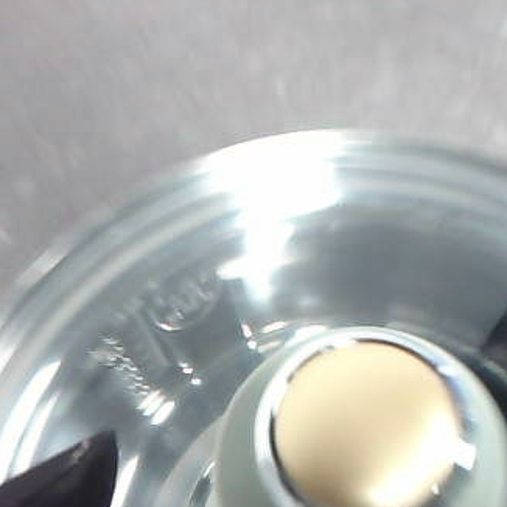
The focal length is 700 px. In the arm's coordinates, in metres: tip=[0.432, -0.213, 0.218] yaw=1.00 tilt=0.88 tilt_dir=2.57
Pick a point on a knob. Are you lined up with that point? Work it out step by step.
Knob: pixel (370, 470)
Spot straight below the gripper: (358, 473)
Gap right in the picture ≈ 0.003 m
Gap up in the picture ≈ 0.001 m
Picture right, in the arm's axes = (cos(yaw), sin(yaw)) = (cos(1.00), sin(1.00)) = (0.540, 0.841)
Picture up, in the arm's axes = (-sin(yaw), cos(yaw)) = (-0.841, 0.540)
Move = gap right × picture right + gap up × picture up = 0.003 × (0.540, 0.841) + 0.001 × (-0.841, 0.540) = (0.001, 0.003) m
New position = tip + move = (0.432, -0.213) + (0.001, 0.003) = (0.433, -0.210) m
Distance to move = √(0.001² + 0.003²) = 0.003 m
Lined up (within 0.02 m)? 0.003 < 0.02, so yes
